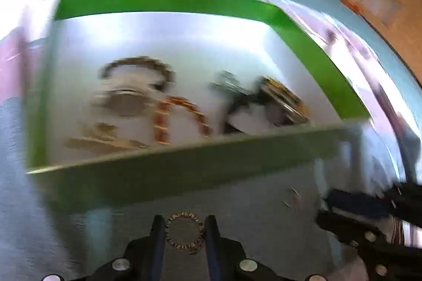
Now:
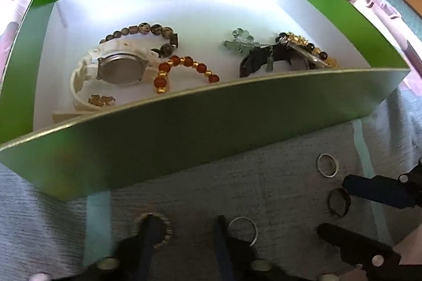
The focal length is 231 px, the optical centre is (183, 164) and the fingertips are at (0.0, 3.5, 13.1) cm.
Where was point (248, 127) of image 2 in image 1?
[233, 169]
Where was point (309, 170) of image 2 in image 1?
[276, 202]
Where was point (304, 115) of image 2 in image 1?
[276, 159]
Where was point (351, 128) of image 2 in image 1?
[313, 166]
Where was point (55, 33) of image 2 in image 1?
[61, 51]
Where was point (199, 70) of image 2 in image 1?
[190, 110]
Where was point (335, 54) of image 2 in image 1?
[307, 99]
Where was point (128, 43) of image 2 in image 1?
[133, 80]
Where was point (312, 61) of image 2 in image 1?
[286, 109]
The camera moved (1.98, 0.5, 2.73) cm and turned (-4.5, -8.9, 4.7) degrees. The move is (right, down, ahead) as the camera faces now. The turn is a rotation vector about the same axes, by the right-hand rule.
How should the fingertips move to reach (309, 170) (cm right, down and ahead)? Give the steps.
Match in image 1: (276, 202)
Lens distortion: too large to triangulate
Estimated depth ≈ 14.1 cm
Right of the camera ≈ 8.6 cm
Down from the camera ≈ 0.4 cm
Offset = (right, down, depth) − fingertips = (8.6, 0.4, 14.1) − (0.0, 3.5, 13.1) = (8.6, -3.1, 1.0) cm
Between the fingers? no
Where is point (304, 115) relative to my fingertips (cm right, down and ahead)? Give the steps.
Match in image 1: (276, 159)
Lens distortion: too large to triangulate
Estimated depth ≈ 11.8 cm
Right of the camera ≈ 7.0 cm
Down from the camera ≈ -2.8 cm
Offset = (right, down, depth) − fingertips = (7.0, -2.8, 11.8) − (0.0, 3.5, 13.1) = (7.0, -6.3, -1.3) cm
Between the fingers? no
